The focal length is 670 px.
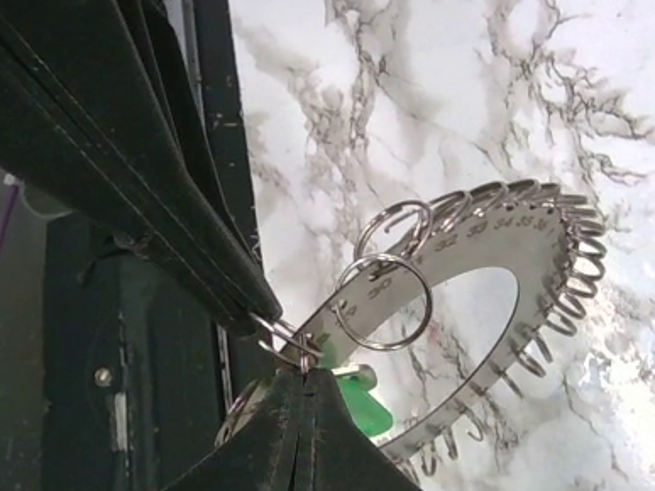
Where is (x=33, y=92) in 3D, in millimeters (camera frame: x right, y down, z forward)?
(-47, -24, 107)

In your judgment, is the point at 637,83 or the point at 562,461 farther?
the point at 637,83

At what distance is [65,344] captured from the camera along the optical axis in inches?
17.12

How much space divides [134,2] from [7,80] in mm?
43

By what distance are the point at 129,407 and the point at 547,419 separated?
242 mm

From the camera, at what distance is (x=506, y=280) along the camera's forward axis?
348mm

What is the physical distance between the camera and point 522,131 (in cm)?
38.2

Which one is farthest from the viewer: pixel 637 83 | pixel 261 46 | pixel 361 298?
pixel 261 46

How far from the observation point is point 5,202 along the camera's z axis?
1.684 ft

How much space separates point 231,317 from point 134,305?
0.306 meters

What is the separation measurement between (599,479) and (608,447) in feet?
0.050

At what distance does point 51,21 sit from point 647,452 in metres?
0.291

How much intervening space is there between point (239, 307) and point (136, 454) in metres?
0.278

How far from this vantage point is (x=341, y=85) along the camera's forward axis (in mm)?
446

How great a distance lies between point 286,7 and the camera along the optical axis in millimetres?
498

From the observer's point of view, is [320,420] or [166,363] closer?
[320,420]

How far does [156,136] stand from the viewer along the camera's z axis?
4.65 inches

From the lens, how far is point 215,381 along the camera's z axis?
1.261 ft

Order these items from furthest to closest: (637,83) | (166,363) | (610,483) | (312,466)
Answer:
1. (166,363)
2. (637,83)
3. (610,483)
4. (312,466)

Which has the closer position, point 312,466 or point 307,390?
point 312,466

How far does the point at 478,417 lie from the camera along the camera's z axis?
321 mm

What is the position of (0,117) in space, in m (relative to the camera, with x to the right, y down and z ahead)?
(-0.052, -0.020, 0.107)

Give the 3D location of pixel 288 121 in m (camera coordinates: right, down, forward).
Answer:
(-0.026, -0.082, 0.450)
